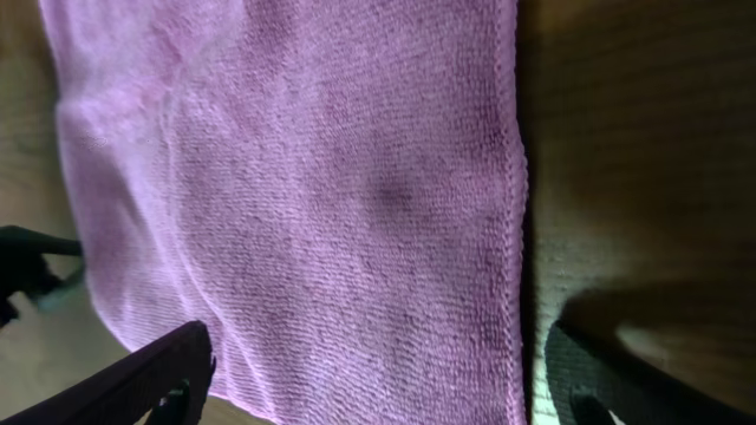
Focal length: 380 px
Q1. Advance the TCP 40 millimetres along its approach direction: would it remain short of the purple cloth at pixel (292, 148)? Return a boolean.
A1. true

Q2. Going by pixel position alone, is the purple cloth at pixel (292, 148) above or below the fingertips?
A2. above

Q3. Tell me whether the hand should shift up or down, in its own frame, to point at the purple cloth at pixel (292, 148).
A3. up

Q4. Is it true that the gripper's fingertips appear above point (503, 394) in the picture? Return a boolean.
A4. true

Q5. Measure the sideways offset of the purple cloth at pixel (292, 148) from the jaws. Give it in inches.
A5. 1.2 to the left

